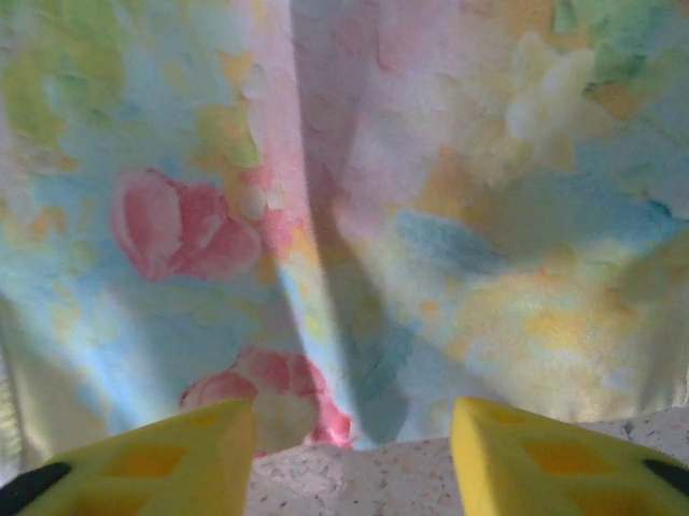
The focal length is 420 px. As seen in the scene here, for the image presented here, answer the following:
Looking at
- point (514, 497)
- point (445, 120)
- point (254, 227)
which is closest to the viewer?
point (514, 497)

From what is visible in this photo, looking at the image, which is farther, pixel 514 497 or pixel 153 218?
pixel 153 218

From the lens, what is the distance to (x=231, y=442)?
3.10 inches

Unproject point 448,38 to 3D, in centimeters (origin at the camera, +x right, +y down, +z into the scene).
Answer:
(2.1, -4.5, 8.5)

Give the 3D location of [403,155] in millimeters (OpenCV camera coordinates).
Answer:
(12, -23, 92)

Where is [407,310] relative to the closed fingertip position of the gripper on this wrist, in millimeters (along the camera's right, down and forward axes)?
(14, -22, 14)

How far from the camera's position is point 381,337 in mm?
110

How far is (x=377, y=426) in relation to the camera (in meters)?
0.12

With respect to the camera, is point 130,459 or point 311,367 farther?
point 311,367

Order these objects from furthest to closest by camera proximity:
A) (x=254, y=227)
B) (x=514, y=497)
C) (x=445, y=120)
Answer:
(x=254, y=227), (x=445, y=120), (x=514, y=497)

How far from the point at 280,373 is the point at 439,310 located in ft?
0.16

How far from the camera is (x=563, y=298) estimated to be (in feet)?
0.33

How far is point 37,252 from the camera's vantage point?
0.350ft

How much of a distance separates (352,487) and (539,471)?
93 mm

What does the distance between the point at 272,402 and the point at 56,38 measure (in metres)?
0.10

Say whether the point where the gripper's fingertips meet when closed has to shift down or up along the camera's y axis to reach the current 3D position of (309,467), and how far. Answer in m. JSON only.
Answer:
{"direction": "down", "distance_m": 0.033}

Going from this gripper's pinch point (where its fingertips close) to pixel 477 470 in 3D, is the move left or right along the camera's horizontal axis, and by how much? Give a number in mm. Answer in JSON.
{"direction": "right", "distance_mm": 23}

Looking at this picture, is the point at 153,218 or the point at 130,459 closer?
the point at 130,459

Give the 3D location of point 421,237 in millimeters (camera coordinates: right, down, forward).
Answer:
(17, -6, 97)

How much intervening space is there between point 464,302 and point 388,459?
6.6cm

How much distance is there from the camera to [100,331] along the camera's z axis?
11.1cm

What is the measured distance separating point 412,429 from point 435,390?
0.01 metres

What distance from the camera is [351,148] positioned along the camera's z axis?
9.5 cm

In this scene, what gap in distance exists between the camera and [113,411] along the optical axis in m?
0.12

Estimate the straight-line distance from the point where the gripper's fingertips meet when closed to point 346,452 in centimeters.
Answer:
5.2

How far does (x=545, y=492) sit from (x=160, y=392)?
97 millimetres

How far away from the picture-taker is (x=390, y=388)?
114mm
